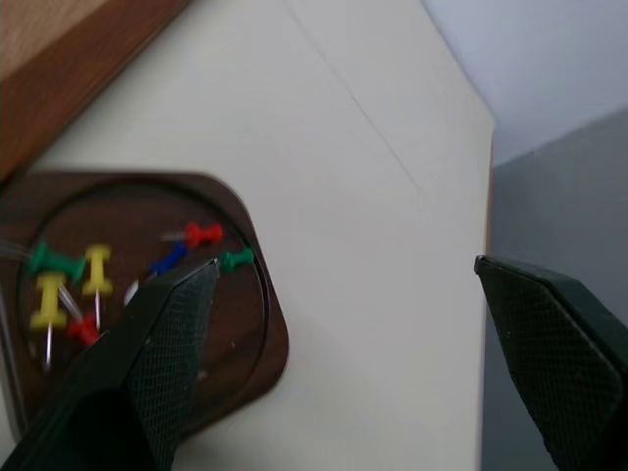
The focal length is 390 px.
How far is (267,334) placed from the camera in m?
0.154

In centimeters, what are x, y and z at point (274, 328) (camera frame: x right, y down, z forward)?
(-1.4, 3.8, 15.7)

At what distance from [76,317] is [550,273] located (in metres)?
0.126

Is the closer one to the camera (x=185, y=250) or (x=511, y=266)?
(x=511, y=266)

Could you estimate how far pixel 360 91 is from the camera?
0.328 meters

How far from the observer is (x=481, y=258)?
0.341ft

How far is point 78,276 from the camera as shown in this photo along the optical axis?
11.7 centimetres

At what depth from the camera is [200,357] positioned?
0.094 metres

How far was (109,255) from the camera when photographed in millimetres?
126

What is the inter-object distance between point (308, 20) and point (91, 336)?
11.14 inches

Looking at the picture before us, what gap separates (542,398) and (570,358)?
0.014 metres

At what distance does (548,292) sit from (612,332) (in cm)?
1.2

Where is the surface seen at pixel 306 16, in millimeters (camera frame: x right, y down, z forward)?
(-2, -173, 303)

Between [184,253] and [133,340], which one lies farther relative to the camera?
[184,253]

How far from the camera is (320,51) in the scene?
300 mm

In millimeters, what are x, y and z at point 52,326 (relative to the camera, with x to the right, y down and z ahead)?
(-73, 26, 109)

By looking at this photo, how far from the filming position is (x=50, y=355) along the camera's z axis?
107 mm

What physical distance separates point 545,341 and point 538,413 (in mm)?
16

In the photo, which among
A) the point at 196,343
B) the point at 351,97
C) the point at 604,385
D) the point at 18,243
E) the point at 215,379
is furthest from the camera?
the point at 351,97

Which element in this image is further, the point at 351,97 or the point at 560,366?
the point at 351,97

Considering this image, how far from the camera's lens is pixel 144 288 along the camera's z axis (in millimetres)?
75

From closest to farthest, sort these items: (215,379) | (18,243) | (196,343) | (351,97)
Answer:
1. (196,343)
2. (18,243)
3. (215,379)
4. (351,97)
